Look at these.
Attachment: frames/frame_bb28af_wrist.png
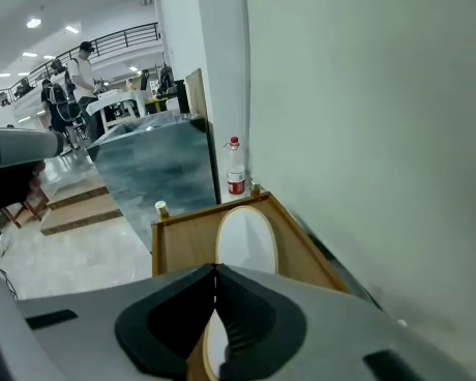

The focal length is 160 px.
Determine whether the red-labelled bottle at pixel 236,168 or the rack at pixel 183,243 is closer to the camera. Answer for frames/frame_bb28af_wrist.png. rack
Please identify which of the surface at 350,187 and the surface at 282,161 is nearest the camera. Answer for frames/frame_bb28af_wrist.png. surface at 350,187
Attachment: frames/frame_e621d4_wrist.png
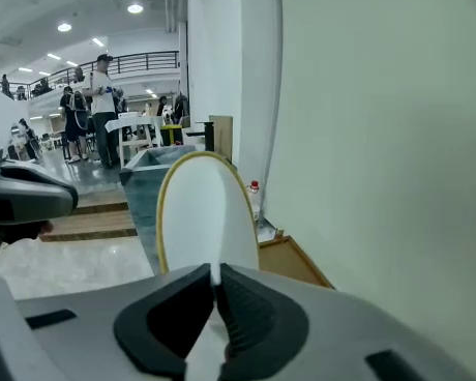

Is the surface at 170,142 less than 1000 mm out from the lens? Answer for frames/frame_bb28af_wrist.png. Yes.
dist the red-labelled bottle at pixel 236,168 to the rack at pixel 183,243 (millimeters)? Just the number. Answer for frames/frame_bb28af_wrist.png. 482
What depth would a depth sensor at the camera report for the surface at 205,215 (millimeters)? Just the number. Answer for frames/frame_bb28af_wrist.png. 355
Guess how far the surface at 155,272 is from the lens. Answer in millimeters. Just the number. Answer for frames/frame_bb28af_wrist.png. 232
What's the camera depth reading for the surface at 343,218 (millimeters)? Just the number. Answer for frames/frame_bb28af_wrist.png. 382
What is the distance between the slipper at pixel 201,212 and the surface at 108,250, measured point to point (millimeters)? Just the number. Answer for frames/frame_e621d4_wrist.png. 1544
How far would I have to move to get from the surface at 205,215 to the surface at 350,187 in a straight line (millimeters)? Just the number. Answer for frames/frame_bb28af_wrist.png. 355
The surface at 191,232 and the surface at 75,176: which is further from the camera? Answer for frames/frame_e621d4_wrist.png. surface at 75,176
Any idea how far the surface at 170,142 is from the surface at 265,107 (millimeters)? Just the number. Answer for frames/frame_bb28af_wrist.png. 398
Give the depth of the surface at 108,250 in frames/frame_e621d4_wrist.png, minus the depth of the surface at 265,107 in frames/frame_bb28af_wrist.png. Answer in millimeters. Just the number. 537
